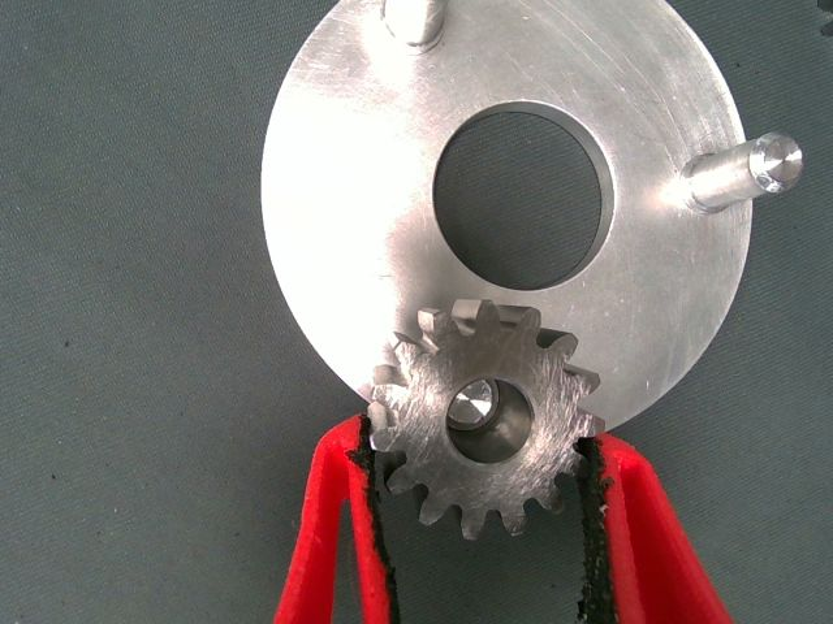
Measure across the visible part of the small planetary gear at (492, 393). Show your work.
Actual span ≈ 4.2 cm
Endpoints: (421, 518), (539, 312)
Span in pixels = sqrt((539 - 421)^2 + (518 - 312)^2) = 237 px
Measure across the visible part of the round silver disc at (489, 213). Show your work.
Actual span ≈ 13.4 cm
Endpoints: (264, 213), (750, 213)
Span in pixels = 750 - 264 = 486 px
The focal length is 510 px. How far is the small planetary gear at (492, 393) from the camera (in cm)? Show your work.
Depth = focal length * actual span / span in pixels = 510 * 4.2 / 237 = 9.0 cm
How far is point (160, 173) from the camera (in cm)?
12.5
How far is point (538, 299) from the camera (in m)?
0.133
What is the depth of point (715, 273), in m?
0.142
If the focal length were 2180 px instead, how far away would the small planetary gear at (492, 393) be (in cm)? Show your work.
Depth = focal length * actual span / span in pixels = 2180 * 4.2 / 237 = 38.6 cm
